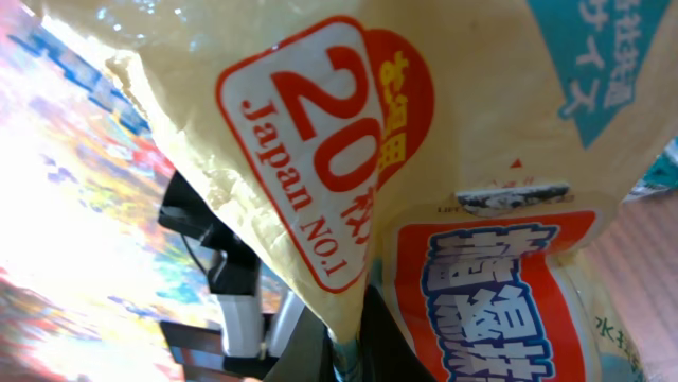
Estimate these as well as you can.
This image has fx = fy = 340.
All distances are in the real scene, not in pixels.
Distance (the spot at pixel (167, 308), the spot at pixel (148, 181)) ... 0.93 m
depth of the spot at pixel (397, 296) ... 0.10 m
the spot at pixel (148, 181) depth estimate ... 1.16 m
